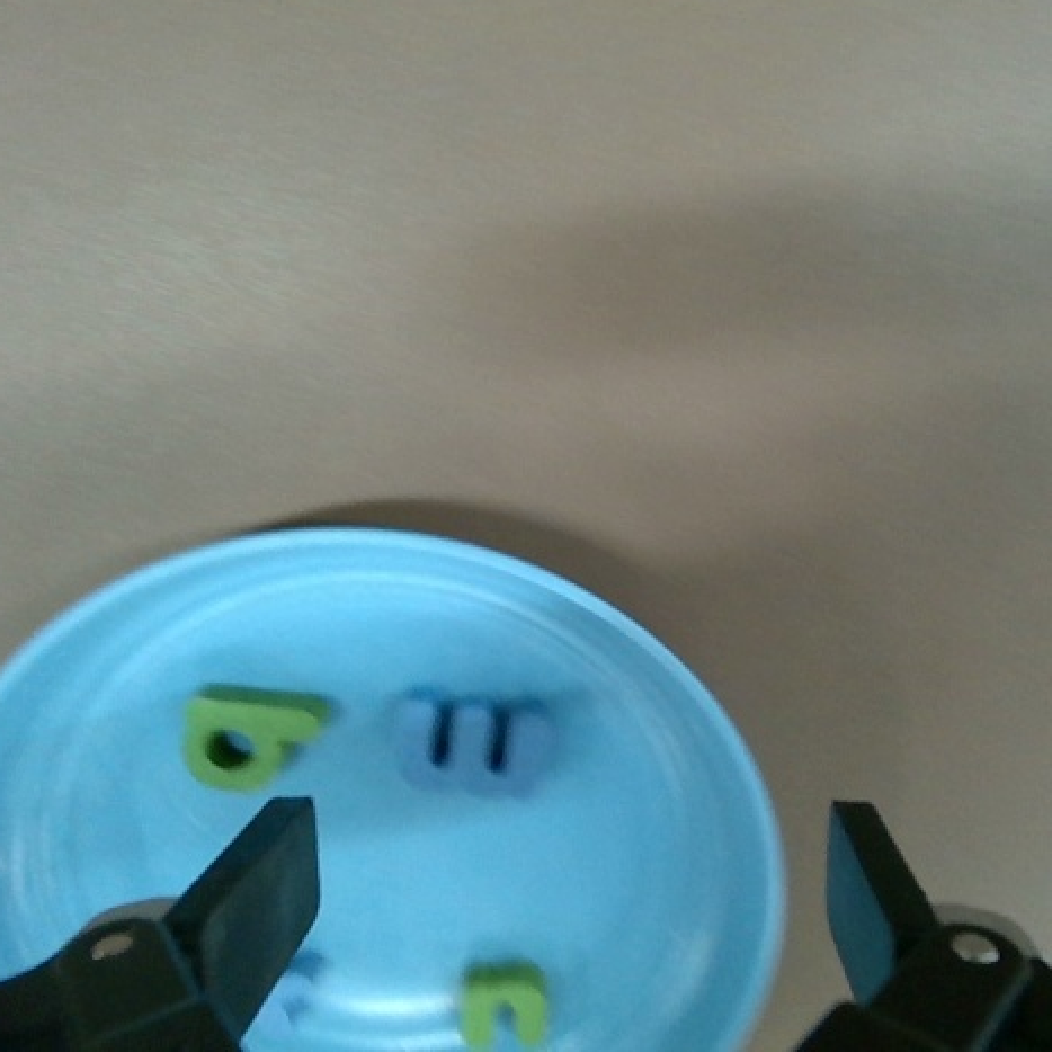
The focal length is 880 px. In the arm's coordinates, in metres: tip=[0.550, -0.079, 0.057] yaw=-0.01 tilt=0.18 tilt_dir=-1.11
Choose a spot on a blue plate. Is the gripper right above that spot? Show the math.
Blue plate: at (34, 712)
Spot straight below the gripper: (566, 712)
Error right in the picture ~ -0.121 m
Error up in the picture ~ 0.012 m
Picture right, in the arm's axes = (cos(yaw), sin(yaw)) = (cos(-0.01), sin(-0.01)) = (1.000, -0.010)
Picture up, in the arm's axes = (-sin(yaw), cos(yaw)) = (0.010, 1.000)
Move = error right * picture right + error up * picture up = -0.121 * (1.000, -0.010) + 0.012 * (0.010, 1.000) = (-0.121, 0.013) m
Goal = tip + move = (0.550, -0.079) + (-0.121, 0.013) = (0.429, -0.066) m
Length of the move = sqrt((-0.121)**2 + 0.013**2) = 0.122 m
Lined up (within 0.02 m)? 0.122 >= 0.02, so no
